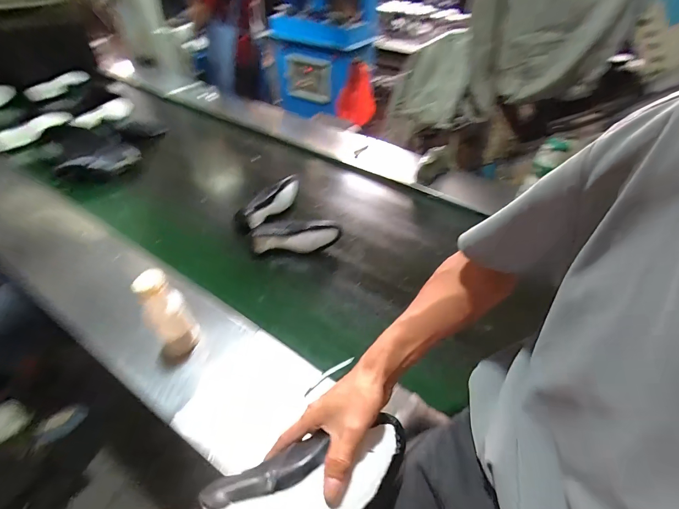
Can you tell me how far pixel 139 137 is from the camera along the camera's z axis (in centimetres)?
133.4

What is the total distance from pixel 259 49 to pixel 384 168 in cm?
159.6

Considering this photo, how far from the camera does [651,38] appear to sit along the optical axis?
3.557ft

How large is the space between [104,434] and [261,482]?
40.96 inches

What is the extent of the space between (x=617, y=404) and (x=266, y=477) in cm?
30.4

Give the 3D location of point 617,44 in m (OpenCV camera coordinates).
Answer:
(0.933, -0.704, 1.096)

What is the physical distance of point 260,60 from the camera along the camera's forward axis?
2.435m

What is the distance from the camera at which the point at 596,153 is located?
24.3cm

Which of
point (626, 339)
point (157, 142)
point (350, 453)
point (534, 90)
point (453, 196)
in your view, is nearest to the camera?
point (626, 339)

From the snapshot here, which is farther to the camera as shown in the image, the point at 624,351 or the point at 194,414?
the point at 194,414

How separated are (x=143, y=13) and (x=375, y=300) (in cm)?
205.6

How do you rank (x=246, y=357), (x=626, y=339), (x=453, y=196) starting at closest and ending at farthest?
1. (x=626, y=339)
2. (x=246, y=357)
3. (x=453, y=196)

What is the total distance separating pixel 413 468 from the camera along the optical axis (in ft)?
1.292

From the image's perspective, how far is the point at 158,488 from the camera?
3.570 feet

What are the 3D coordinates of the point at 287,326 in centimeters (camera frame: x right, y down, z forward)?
(-12.3, 17.1, 77.2)

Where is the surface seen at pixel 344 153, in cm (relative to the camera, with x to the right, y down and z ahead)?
(1.9, -41.7, 134.3)

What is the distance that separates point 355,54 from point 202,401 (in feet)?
8.190

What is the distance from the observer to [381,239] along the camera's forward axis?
100.6 cm

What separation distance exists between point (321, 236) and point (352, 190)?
14.69 inches

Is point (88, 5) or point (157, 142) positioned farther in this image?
point (88, 5)

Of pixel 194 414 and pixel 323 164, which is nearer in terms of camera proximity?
pixel 194 414

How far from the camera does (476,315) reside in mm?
427

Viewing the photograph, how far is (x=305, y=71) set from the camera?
7.614 feet
